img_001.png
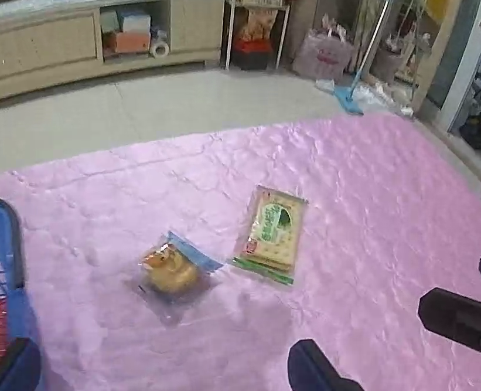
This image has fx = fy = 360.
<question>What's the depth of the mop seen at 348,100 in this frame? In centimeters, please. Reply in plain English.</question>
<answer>The distance between the camera and the mop seen at 348,100 comes out to 172.4 cm.</answer>
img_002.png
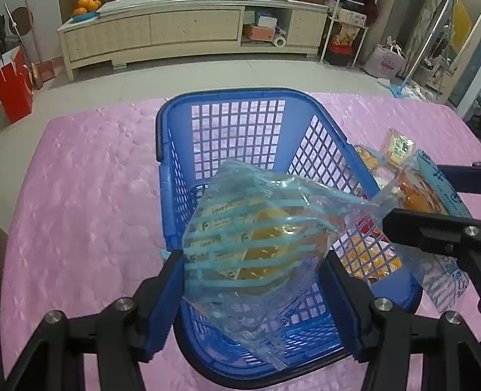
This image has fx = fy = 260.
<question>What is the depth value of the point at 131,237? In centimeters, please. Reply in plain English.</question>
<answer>The distance between the camera and the point at 131,237 comes out to 29.5 cm.</answer>
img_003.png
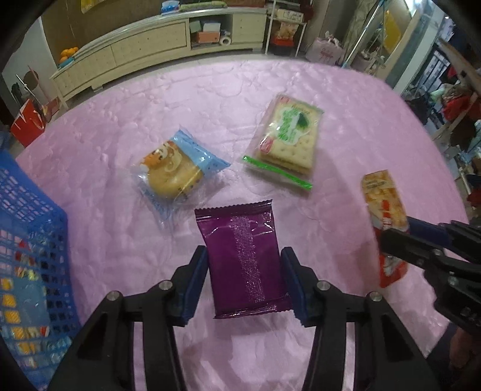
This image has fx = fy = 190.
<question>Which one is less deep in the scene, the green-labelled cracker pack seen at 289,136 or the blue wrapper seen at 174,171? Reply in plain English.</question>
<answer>Between the blue wrapper seen at 174,171 and the green-labelled cracker pack seen at 289,136, the nearer to the camera turns out to be the blue wrapper.</answer>
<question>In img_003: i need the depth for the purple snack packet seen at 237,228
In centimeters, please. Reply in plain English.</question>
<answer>The z-distance from the camera to the purple snack packet seen at 237,228 is 11.5 cm.</answer>
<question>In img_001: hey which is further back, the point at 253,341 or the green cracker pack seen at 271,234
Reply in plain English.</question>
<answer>Seen from the camera, of the point at 253,341 and the green cracker pack seen at 271,234 the further one is the green cracker pack seen at 271,234.</answer>
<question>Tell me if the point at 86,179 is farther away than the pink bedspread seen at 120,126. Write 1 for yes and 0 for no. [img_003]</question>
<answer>0</answer>
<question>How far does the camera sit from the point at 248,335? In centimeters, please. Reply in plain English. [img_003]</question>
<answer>The camera is separated from the point at 248,335 by 11.8 cm.</answer>
